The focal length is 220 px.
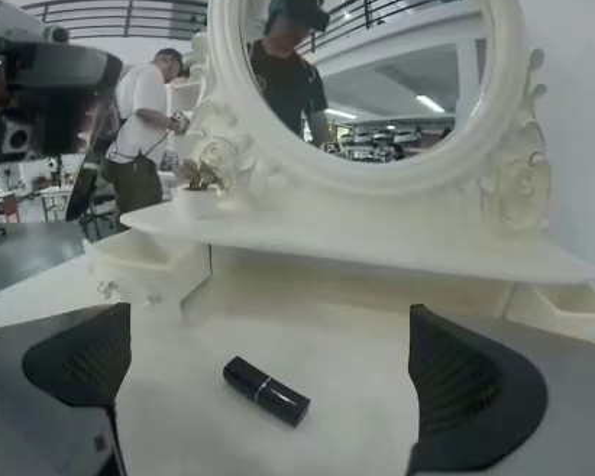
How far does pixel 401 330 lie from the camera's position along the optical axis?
0.254 meters

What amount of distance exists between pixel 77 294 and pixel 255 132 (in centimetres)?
37.4

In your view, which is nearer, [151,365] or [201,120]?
[151,365]

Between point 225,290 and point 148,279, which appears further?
point 225,290

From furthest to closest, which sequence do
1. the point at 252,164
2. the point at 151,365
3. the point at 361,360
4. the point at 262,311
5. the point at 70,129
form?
the point at 252,164 > the point at 262,311 > the point at 361,360 > the point at 151,365 > the point at 70,129

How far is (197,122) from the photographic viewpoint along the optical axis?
13.20 inches

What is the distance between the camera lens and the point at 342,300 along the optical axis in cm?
30.7

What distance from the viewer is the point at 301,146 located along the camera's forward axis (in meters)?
0.318

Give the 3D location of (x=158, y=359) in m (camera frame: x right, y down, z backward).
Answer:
(-0.131, 0.125, -0.183)

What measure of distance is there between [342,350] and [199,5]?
483.4 cm

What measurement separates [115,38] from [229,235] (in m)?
4.142

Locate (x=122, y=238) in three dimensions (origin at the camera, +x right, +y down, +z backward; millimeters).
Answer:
(-270, 9, -281)

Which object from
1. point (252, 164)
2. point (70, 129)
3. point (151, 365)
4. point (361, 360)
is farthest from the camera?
point (252, 164)

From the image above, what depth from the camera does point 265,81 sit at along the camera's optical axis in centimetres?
31.1

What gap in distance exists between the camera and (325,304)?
29.7cm

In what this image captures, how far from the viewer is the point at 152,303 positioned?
210 mm

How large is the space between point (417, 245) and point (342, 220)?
11.4cm

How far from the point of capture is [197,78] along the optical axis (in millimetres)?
306

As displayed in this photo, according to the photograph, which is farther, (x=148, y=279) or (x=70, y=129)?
(x=148, y=279)

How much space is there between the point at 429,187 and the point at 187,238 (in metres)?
0.346

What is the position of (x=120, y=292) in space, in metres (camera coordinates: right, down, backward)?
(-0.202, 0.072, -0.210)

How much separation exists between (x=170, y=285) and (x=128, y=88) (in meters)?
1.388

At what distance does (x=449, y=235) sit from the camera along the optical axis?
1.017 feet
